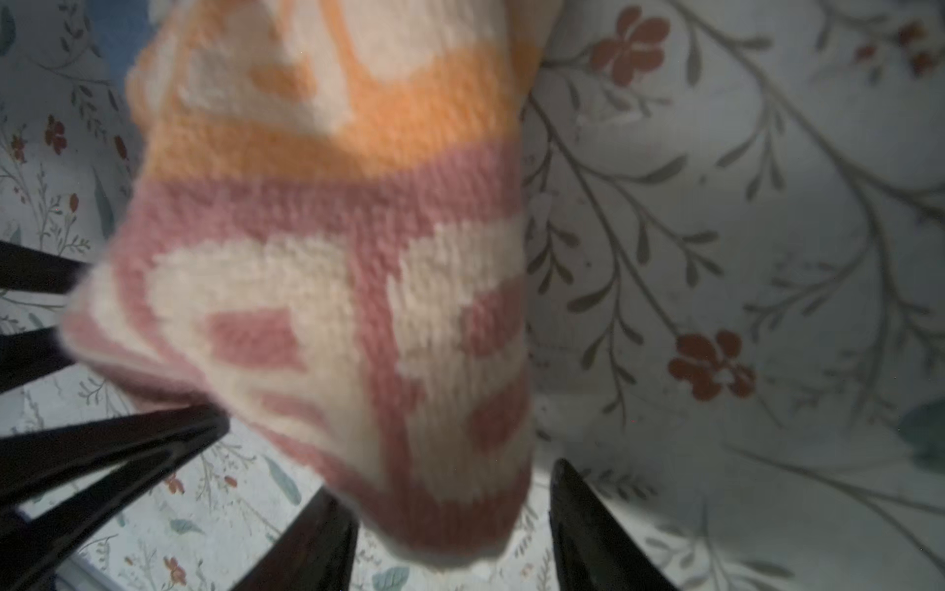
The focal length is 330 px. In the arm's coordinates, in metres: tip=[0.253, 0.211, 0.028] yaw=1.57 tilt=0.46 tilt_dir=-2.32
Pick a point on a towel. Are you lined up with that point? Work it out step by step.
Towel: pixel (332, 256)
Going straight down, the gripper lands at: (471, 439)
Error right in the image ≈ -0.003 m
Error up in the image ≈ 0.062 m
Image right, in the arm's axes = (cos(yaw), sin(yaw)) = (cos(1.57), sin(1.57)) = (0.001, 1.000)
Image up, in the arm's axes = (-sin(yaw), cos(yaw)) = (-1.000, 0.001)
Move = error right × image right + error up × image up = -0.003 × (0.001, 1.000) + 0.062 × (-1.000, 0.001) = (-0.062, -0.003) m
Goal = tip + move = (0.253, 0.211) + (-0.062, -0.003) = (0.191, 0.208) m
Distance to move = √((-0.062)² + (-0.003)²) = 0.062 m
Lined up (within 0.02 m)? 0.062 ≥ 0.02, so no
